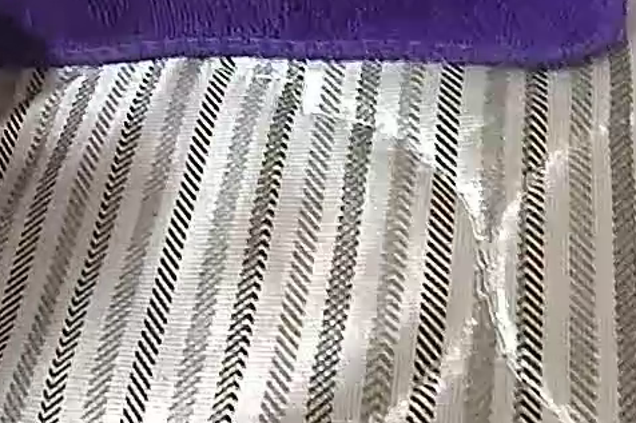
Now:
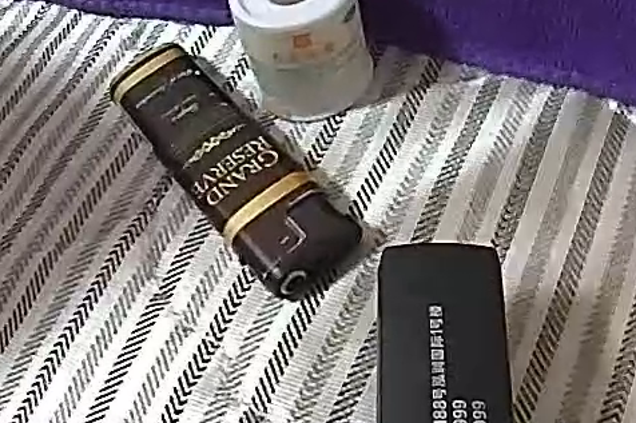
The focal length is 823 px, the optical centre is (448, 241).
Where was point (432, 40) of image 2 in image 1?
[32, 49]
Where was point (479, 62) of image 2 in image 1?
[77, 58]
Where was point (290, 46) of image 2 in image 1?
out of view
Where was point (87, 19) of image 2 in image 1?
out of view
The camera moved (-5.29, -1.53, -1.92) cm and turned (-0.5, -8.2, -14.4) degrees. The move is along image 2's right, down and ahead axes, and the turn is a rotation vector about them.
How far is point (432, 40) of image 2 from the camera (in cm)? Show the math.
Same point in image 1: (32, 49)
Lens distortion: too large to triangulate
Depth ≈ 19.3 cm
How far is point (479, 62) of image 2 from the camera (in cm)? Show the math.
Same point in image 1: (77, 58)
Lens distortion: too large to triangulate
Depth ≈ 19.4 cm
